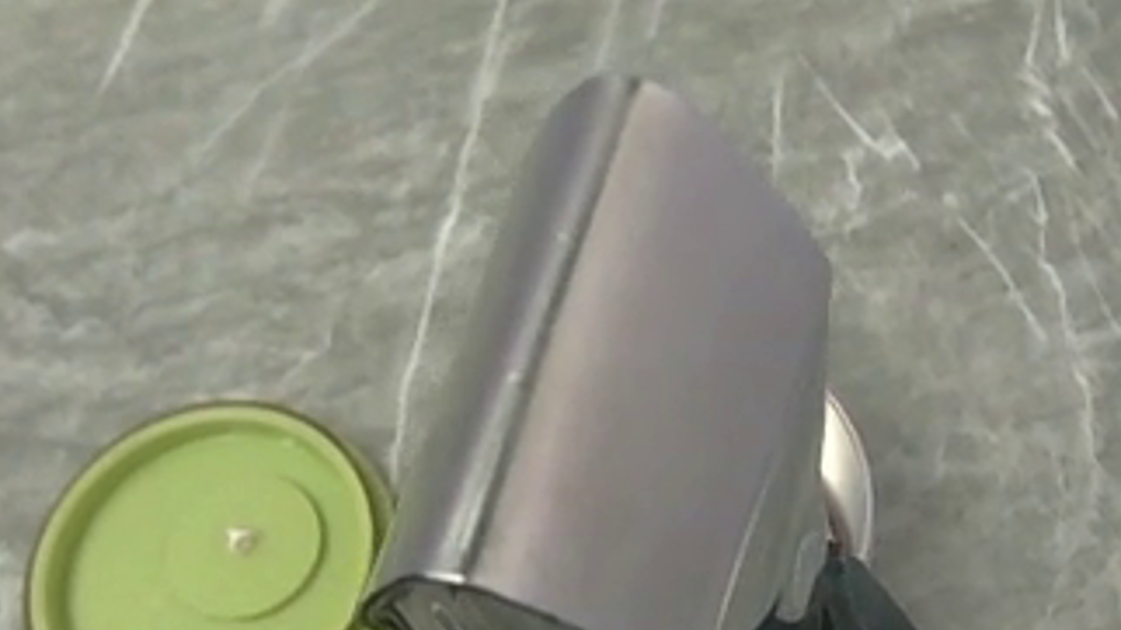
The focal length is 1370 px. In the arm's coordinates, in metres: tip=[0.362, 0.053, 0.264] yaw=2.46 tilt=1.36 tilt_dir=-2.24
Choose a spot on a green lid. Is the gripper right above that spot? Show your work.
Green lid: pixel (203, 562)
Spot straight below the gripper: (694, 587)
Error right in the image ≈ -0.176 m
Error up in the image ≈ 0.101 m
Image right, in the arm's axes = (cos(yaw), sin(yaw)) = (cos(2.46), sin(2.46)) = (-0.777, 0.630)
Image up, in the arm's axes = (-sin(yaw), cos(yaw)) = (-0.630, -0.777)
Move = error right × image right + error up × image up = -0.176 × (-0.777, 0.630) + 0.101 × (-0.630, -0.777) = (0.073, -0.189) m
New position = tip + move = (0.362, 0.053) + (0.073, -0.189) = (0.435, -0.136) m
Distance to move = √(0.073² + (-0.189)²) = 0.203 m
Lined up (within 0.02 m)? 0.203 ≥ 0.02, so no
